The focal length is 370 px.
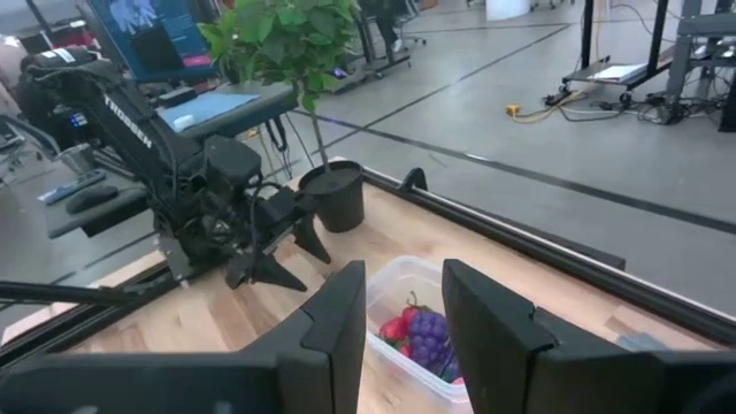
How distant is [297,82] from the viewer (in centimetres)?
54.9

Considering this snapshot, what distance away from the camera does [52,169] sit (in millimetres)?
5039

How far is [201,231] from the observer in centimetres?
67.4

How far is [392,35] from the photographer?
18.250 ft

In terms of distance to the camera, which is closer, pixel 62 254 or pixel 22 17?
pixel 62 254

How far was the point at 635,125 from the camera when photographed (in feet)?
8.248

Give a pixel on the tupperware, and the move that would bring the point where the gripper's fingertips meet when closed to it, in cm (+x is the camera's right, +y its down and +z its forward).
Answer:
[420,328], offset (4.6, 11.6, 31.2)

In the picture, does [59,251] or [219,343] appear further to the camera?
[59,251]

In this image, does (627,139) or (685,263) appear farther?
(627,139)

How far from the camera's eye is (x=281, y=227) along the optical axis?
54.6 cm

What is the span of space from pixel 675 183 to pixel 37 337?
2.544m

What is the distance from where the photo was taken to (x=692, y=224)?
1.672m

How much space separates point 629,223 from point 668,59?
189.2 cm

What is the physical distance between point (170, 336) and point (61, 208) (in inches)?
26.26

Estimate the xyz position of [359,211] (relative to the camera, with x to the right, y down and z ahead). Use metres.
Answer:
(-0.020, 0.003, 0.699)

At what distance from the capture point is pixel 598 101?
9.539 feet

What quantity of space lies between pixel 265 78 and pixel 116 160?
898 millimetres

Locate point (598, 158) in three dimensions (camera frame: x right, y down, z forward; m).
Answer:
(1.413, -0.316, 2.290)
